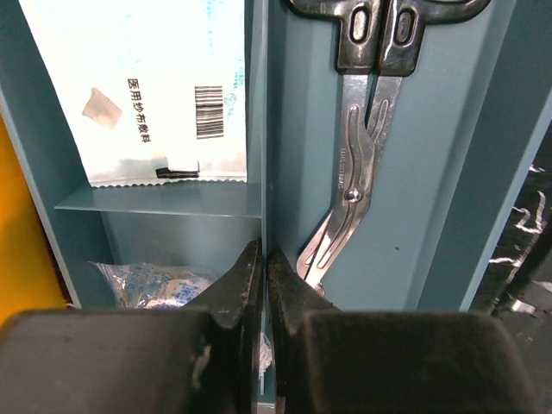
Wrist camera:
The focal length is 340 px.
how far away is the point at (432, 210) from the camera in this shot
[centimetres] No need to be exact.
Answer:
It's roughly 14cm from the lens.
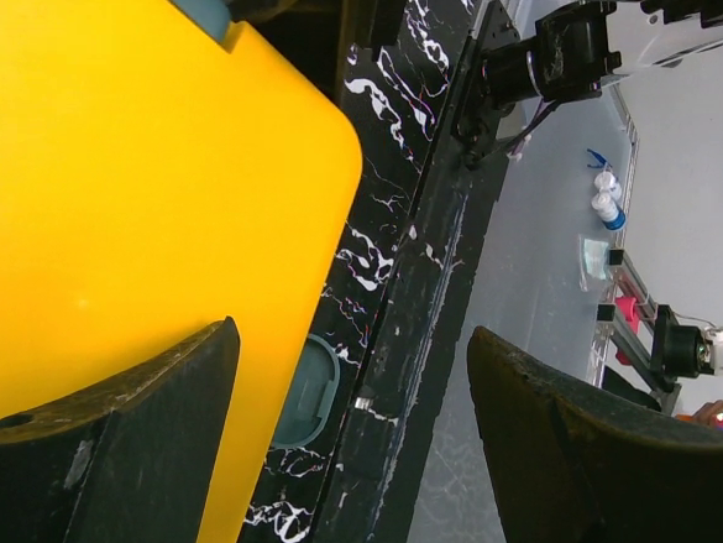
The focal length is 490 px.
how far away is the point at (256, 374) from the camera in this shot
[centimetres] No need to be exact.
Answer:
It's roughly 16cm from the lens.
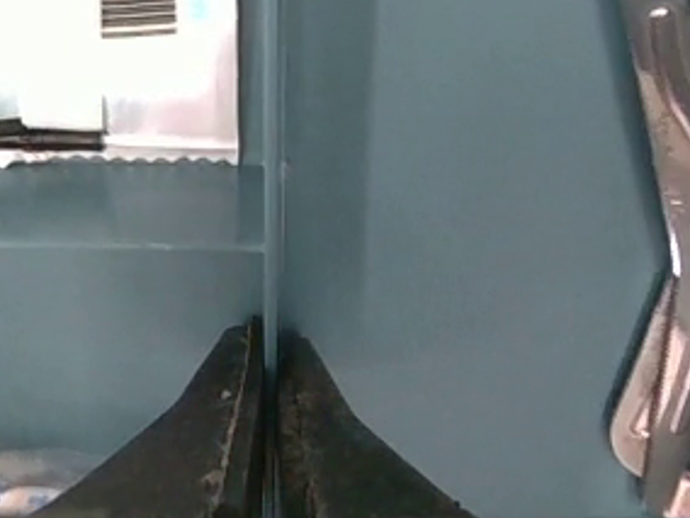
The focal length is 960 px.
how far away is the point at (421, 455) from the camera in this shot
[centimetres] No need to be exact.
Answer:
It's roughly 16cm from the lens.
